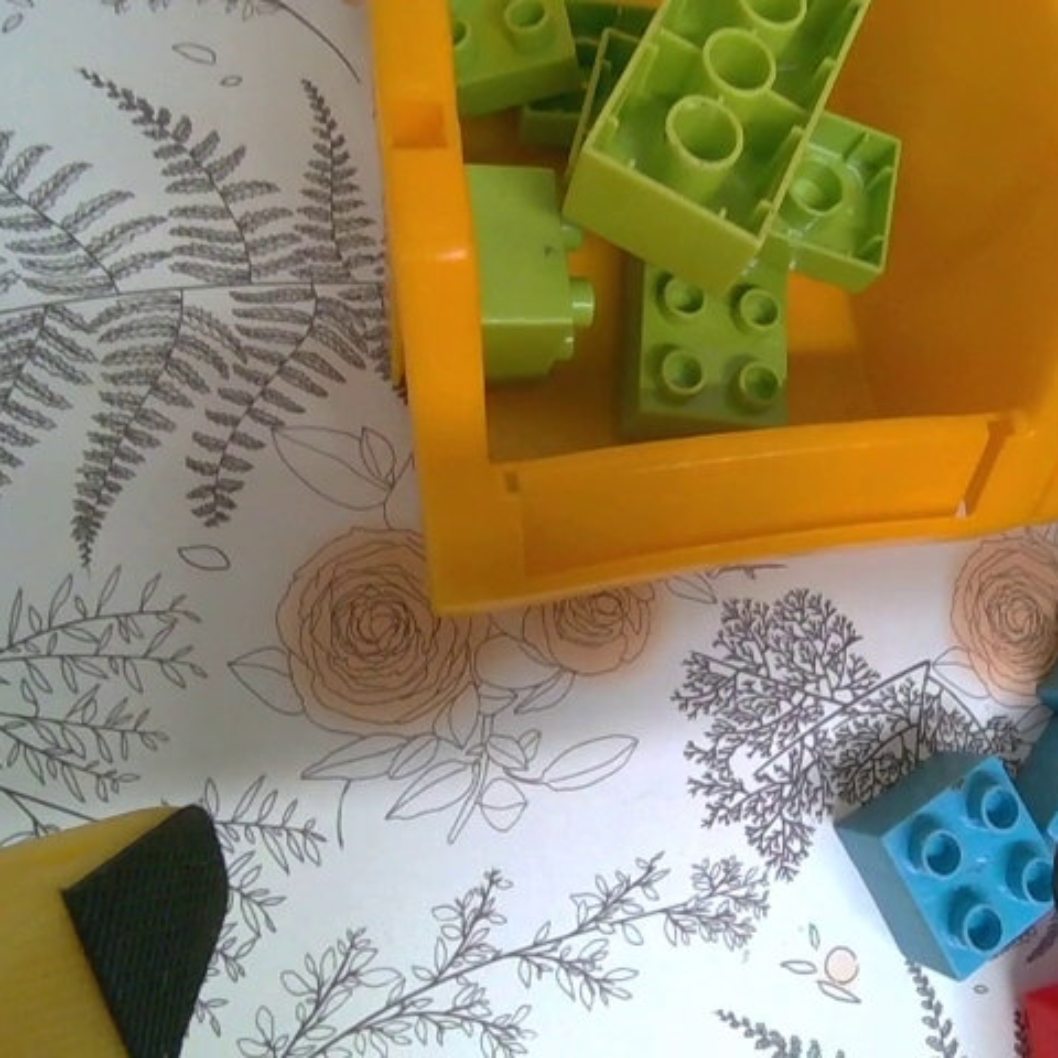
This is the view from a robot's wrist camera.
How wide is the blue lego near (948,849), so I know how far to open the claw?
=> 36 mm
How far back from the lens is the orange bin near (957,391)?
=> 175 mm
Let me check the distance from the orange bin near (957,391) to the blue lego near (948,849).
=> 91 mm
